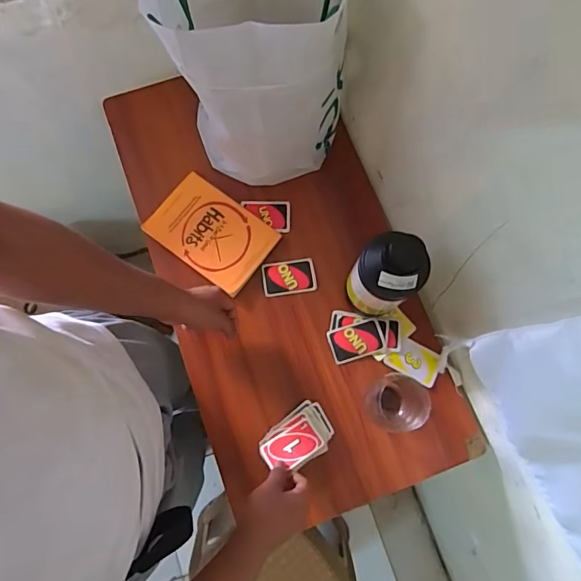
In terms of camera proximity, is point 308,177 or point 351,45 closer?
point 351,45

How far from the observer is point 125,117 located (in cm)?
80.2

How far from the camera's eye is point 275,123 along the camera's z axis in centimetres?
58.2

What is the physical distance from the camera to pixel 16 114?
0.726 m

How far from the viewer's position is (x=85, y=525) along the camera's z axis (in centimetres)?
30.4

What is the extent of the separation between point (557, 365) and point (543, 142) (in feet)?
0.653

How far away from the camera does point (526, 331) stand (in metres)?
0.435

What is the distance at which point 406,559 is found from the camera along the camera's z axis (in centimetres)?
130.9

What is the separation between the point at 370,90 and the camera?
2.154 feet

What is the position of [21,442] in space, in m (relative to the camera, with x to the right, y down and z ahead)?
(-0.169, 0.095, 0.274)

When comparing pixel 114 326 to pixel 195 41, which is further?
pixel 114 326

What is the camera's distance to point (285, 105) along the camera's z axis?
0.558 meters

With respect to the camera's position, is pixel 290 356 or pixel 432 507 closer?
pixel 290 356

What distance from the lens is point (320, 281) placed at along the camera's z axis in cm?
74.2

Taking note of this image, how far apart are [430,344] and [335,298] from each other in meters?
0.171

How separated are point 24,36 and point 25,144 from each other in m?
0.215

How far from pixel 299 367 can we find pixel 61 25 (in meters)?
0.619

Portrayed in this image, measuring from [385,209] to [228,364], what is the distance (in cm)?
36.2

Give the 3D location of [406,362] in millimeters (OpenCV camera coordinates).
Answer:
(190, 117, 711)

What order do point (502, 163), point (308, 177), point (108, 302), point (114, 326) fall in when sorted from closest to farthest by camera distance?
1. point (502, 163)
2. point (108, 302)
3. point (114, 326)
4. point (308, 177)

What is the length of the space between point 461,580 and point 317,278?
1037mm

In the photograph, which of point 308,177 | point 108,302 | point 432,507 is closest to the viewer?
point 108,302

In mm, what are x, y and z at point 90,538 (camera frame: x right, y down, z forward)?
(-139, 173, 303)
